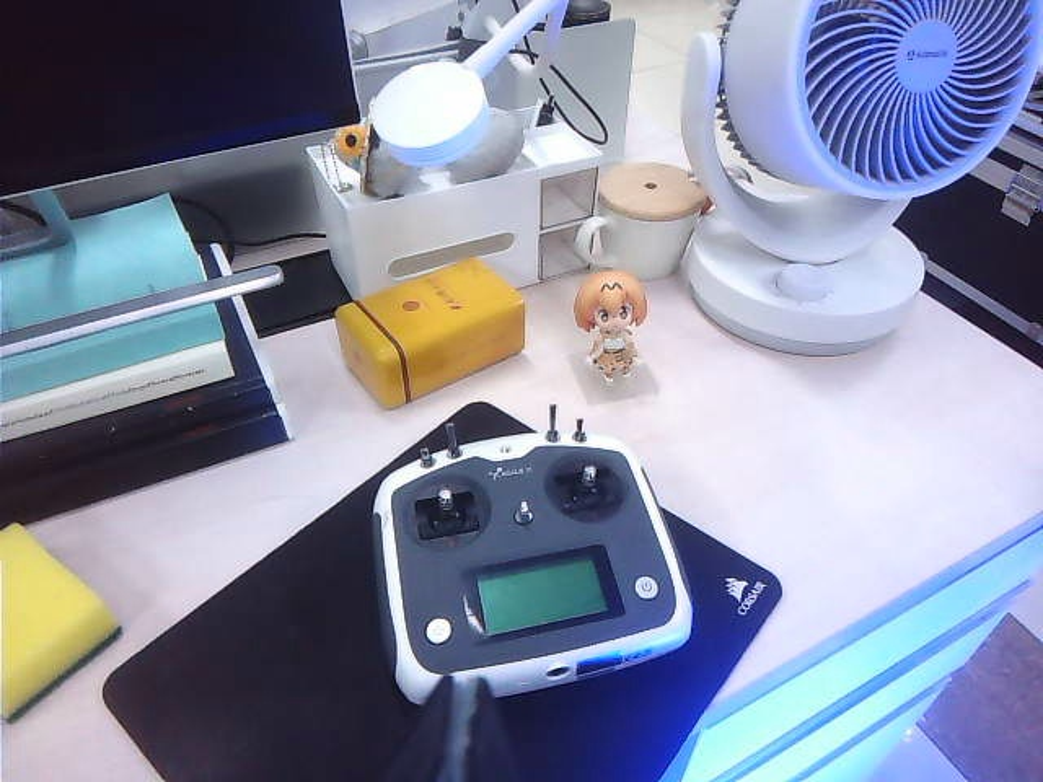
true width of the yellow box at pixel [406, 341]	9.2 cm.
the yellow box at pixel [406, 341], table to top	6.0 cm.
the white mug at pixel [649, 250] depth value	70.0 cm.
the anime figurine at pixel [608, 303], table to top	9.5 cm.
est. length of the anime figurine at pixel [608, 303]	9.2 cm.
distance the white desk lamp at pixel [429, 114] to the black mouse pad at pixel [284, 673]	32.4 cm.
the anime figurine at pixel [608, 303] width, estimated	4.5 cm.
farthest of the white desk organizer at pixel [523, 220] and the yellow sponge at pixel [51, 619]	The white desk organizer.
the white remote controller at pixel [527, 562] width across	17.1 cm.
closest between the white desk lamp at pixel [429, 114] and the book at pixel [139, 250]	The white desk lamp.
